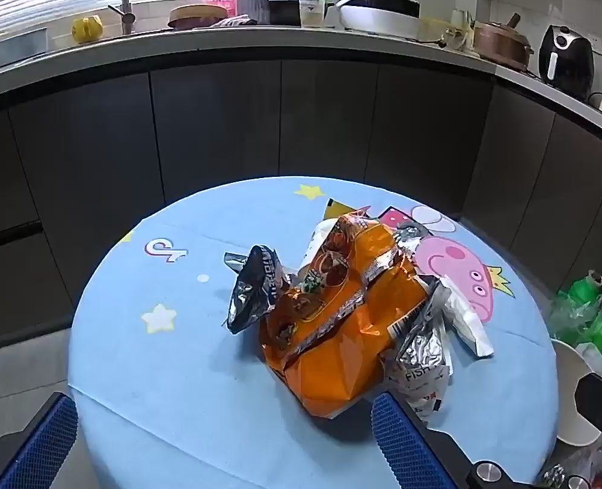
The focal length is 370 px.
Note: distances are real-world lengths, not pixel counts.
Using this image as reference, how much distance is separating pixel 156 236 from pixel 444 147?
4.250 ft

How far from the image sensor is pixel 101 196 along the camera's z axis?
2.751ft

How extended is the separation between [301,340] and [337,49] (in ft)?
3.059

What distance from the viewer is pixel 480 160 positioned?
1.561m

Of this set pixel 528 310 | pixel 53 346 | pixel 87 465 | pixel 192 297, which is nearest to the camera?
pixel 192 297

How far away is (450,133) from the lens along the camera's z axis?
4.549ft

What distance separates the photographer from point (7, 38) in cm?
79.6

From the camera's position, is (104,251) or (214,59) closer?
(214,59)

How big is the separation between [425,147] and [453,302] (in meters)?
1.106

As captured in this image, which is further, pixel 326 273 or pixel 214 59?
pixel 214 59

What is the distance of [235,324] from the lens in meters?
0.303

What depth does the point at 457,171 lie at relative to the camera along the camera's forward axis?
1548mm

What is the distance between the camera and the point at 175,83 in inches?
31.26

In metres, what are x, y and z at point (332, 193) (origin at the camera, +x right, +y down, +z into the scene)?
(0.052, -0.081, 0.590)

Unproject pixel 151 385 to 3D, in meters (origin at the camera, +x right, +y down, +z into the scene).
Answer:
(-0.126, 0.120, 0.280)

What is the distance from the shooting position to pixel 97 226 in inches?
34.29

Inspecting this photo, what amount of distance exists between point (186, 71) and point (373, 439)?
0.843 m
